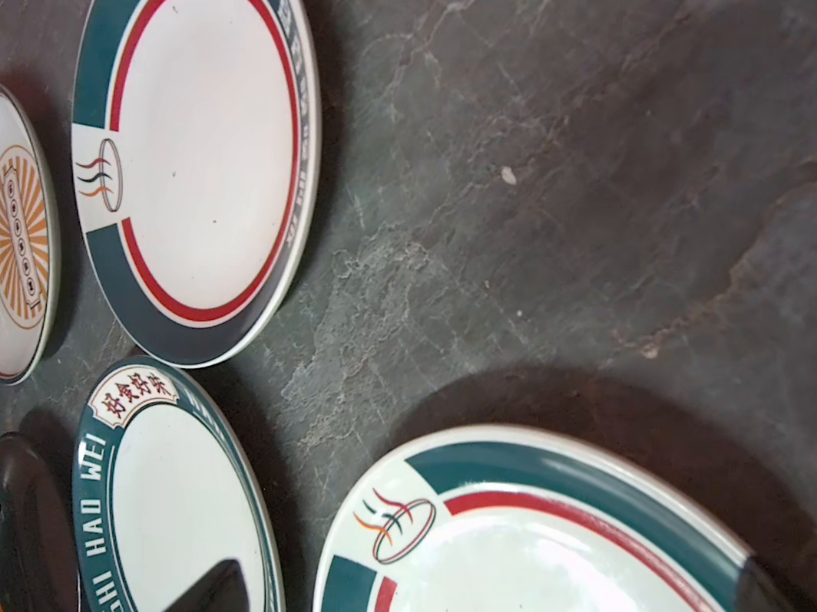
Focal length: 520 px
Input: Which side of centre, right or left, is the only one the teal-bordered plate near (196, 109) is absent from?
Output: right
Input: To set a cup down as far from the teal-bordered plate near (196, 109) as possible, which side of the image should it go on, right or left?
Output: right
